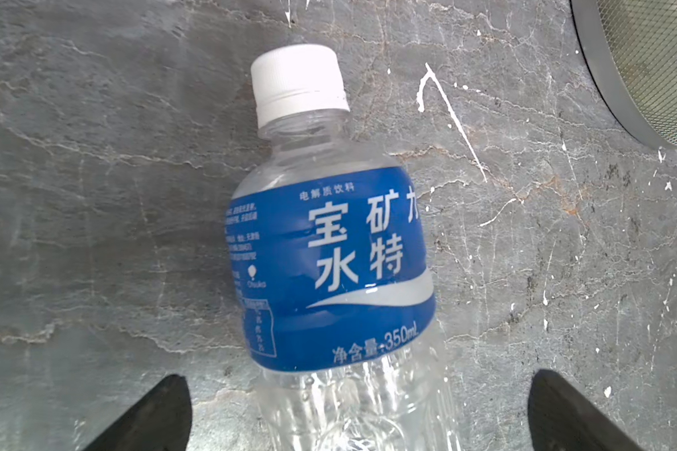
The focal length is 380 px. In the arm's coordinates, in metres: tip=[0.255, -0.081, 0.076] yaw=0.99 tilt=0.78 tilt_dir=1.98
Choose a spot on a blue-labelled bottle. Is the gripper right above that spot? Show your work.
Blue-labelled bottle: at (326, 245)
Where the gripper would land: (341, 388)
Error right in the picture ≈ -0.007 m
Error up in the picture ≈ 0.036 m
Picture right, in the arm's axes = (cos(yaw), sin(yaw)) = (cos(0.99), sin(0.99)) = (0.549, 0.836)
Picture up, in the arm's axes = (-sin(yaw), cos(yaw)) = (-0.836, 0.549)
Move = error right × picture right + error up × picture up = -0.007 × (0.549, 0.836) + 0.036 × (-0.836, 0.549) = (-0.034, 0.014) m
Goal = tip + move = (0.255, -0.081) + (-0.034, 0.014) = (0.221, -0.067) m
Distance to move = √((-0.034)² + 0.014²) = 0.037 m
Lined up (within 0.02 m)? 0.037 ≥ 0.02, so no
